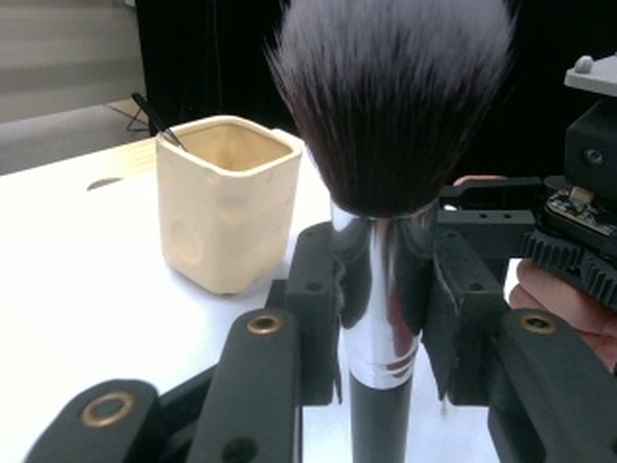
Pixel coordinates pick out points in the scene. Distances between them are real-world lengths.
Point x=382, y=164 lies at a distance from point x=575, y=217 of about 13.0 centimeters.
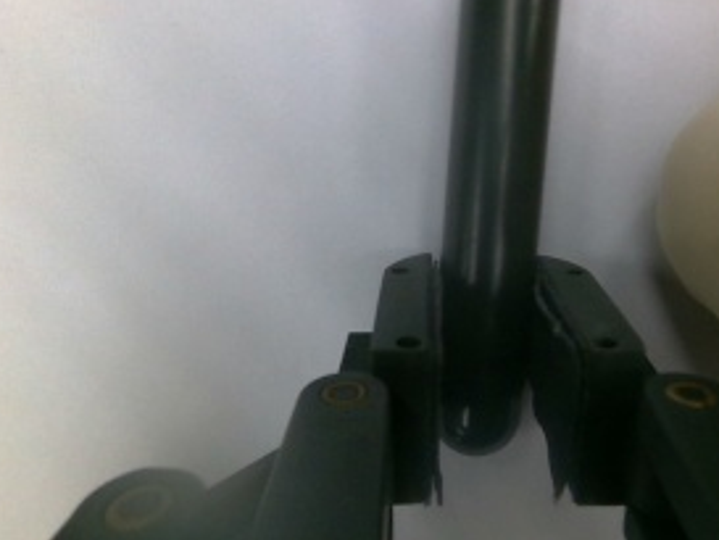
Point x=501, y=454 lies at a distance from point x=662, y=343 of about 3.8 centimeters.
